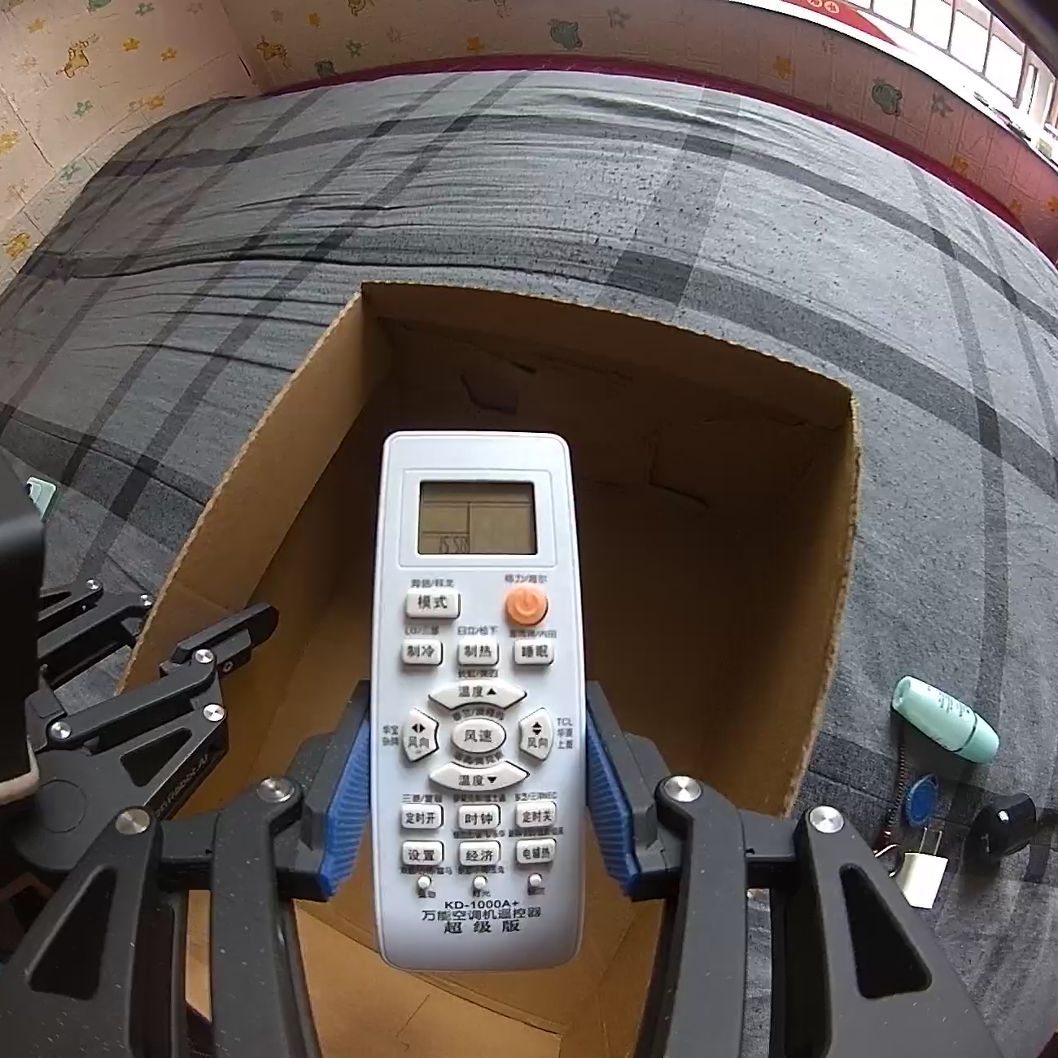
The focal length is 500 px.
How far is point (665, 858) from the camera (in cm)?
6.6
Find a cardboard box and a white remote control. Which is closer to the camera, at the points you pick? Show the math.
Cardboard box: pixel (717, 456), depth ≈ 20.4 cm
White remote control: pixel (478, 637), depth ≈ 10.4 cm
Compare the depths: 10.4 < 20.4
Answer: white remote control
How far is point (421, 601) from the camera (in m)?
0.11
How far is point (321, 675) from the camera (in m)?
0.25
